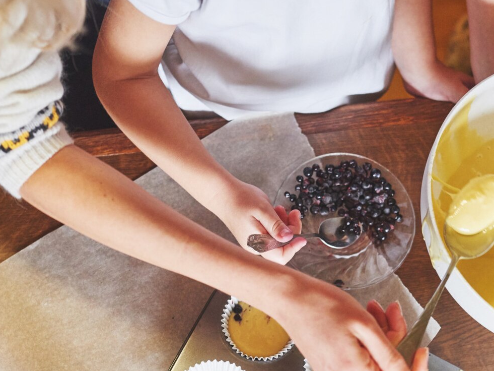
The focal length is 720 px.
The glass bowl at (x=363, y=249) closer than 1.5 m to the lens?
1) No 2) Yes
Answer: 2)
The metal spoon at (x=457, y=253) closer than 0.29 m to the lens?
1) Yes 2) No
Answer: 2)
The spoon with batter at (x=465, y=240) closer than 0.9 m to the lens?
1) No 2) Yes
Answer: 2)
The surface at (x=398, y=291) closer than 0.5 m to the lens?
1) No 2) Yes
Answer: 1)
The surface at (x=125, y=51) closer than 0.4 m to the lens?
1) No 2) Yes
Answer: 1)
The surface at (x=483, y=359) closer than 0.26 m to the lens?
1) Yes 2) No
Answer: 2)
